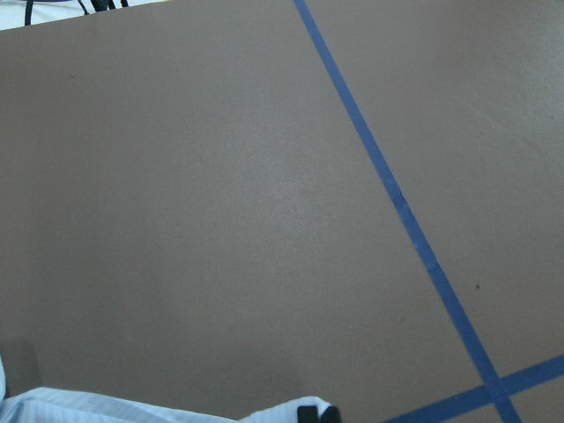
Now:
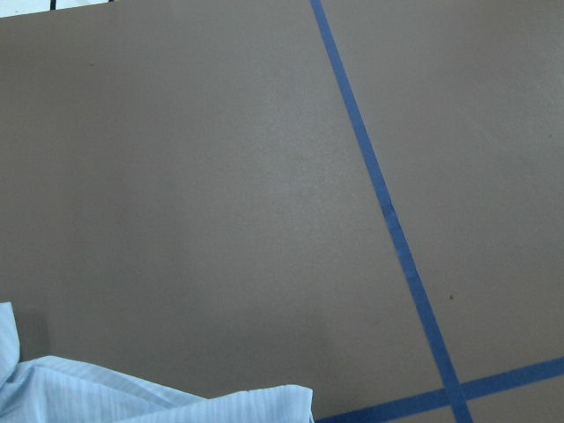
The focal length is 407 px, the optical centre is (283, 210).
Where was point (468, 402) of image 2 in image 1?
[511, 397]
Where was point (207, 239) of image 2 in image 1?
[210, 245]
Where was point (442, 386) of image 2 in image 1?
[482, 383]
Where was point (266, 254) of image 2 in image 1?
[275, 256]
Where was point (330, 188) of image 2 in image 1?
[336, 183]
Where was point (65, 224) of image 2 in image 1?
[52, 241]
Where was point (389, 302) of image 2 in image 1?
[413, 297]
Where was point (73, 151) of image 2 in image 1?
[57, 164]
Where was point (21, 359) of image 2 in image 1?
[7, 395]
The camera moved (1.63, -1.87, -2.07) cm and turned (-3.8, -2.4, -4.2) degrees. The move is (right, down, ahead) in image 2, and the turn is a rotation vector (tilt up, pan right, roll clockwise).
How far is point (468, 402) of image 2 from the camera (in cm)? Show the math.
Match in image 1: (511, 397)
Lens distortion: small
Without the rotation = (511, 397) rotated by (3.8, 2.4, 4.2) degrees = (513, 386)
Parallax in x = 513 - 468 = 45 px
Pixels from centre = 513 - 283 = 230 px
Depth = (focal length · move right - pixels from centre · move ahead) / parallax = (407 · 1.63 - 230 · (-2.07)) / 45 = (663.41 - (-476.1)) / 45 = 1139.51 / 45 = 25.3 cm
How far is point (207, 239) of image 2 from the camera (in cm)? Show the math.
Match in image 1: (210, 245)
Lens distortion: small
Without the rotation = (210, 245) rotated by (3.8, 2.4, 4.2) degrees = (226, 213)
Parallax in y = 213 - 239 = -26 px
Pixels from centre = 213 - 210 = 3 px
Depth = (focal length · move down - pixels from centre · move ahead) / parallax = (407 · (-1.87) - 3 · (-2.07)) / (-26) = (-761.09 - (-6.21)) / (-26) = -754.88 / (-26) = 29.0 cm
